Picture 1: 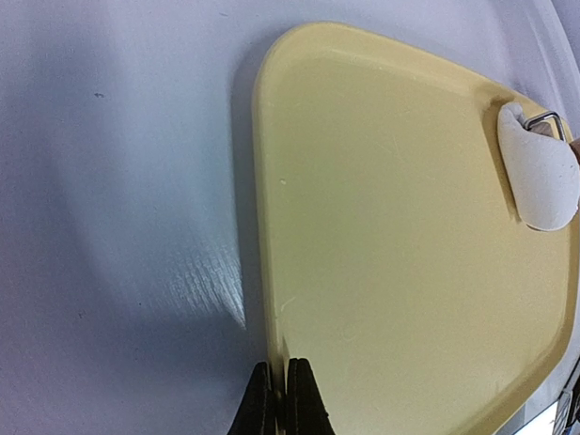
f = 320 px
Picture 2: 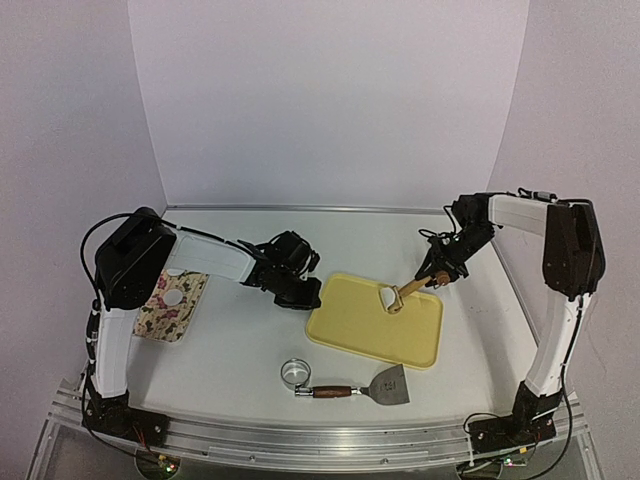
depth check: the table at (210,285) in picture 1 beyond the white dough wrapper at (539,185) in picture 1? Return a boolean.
False
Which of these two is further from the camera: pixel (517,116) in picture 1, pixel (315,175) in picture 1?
Pixel (517,116) in picture 1
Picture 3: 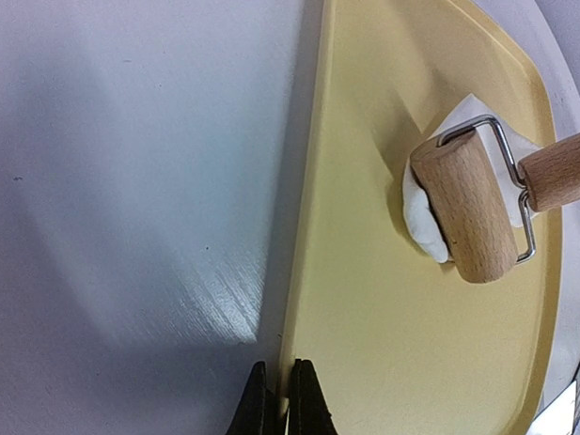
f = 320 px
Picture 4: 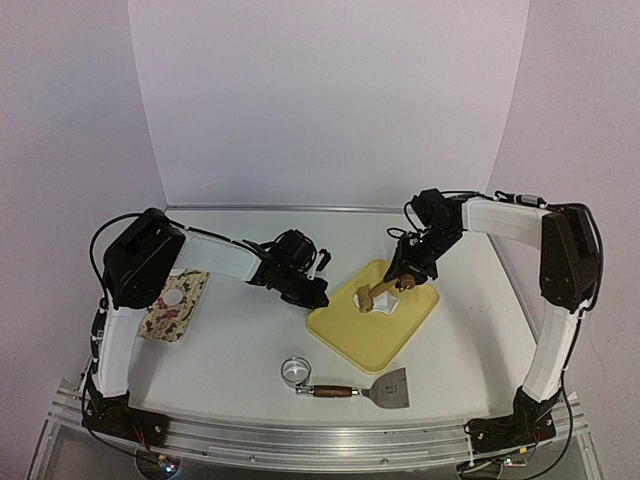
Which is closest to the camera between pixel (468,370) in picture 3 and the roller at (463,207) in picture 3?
The roller at (463,207) in picture 3
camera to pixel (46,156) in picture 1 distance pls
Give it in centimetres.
7.4 cm
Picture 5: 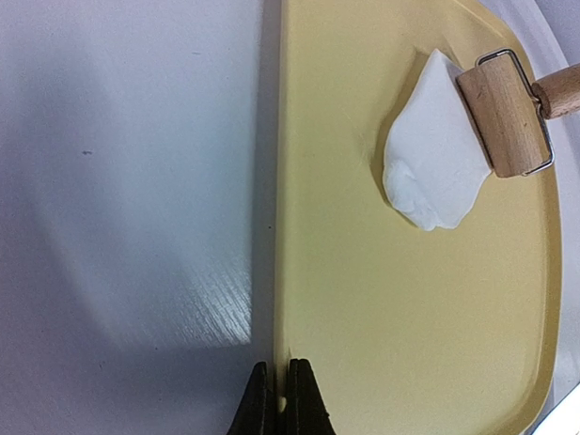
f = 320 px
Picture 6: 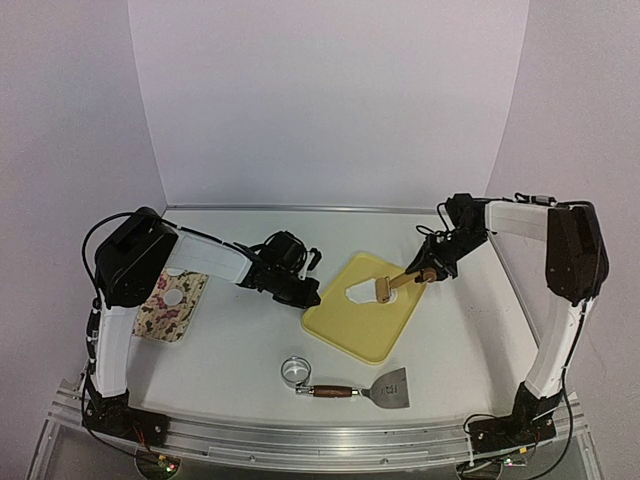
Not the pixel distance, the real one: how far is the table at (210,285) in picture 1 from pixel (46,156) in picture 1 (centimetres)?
6.4 cm
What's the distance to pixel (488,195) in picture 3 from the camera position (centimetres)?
10.2 cm
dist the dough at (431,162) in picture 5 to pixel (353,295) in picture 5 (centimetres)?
6.6 cm
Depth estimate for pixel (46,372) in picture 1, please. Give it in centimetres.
7.2 cm
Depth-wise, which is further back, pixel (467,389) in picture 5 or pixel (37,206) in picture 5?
Pixel (467,389) in picture 5
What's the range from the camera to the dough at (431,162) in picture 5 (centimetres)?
12.7 cm
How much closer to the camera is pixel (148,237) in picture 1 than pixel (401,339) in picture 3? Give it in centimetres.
3.1 cm
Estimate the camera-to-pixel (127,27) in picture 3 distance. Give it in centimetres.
8.6 cm
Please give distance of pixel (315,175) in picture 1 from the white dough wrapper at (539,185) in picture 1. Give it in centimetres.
13.2 cm
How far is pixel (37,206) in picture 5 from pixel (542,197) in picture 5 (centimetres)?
27.5 cm
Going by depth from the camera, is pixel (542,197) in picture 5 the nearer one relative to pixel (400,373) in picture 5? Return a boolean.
False
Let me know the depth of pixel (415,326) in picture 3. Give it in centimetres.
12.1 cm
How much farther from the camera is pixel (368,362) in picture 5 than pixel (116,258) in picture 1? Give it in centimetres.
2.5 cm
